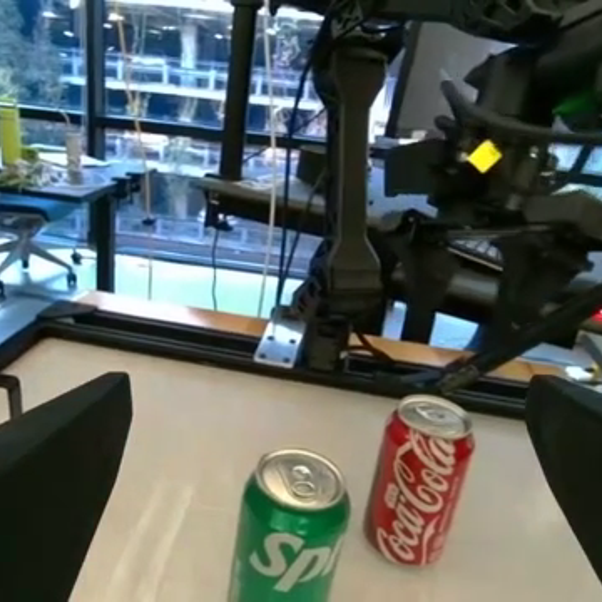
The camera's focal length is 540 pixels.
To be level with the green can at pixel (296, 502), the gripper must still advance 14.7 cm.
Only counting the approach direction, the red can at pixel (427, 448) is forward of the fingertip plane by 22.1 cm.
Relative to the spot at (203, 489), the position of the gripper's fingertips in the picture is higher.
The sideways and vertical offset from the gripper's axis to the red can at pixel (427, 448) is 10.3 cm to the right and 16.4 cm down.
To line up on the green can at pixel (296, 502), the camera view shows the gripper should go down.
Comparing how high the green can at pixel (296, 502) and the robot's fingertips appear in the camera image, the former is lower.
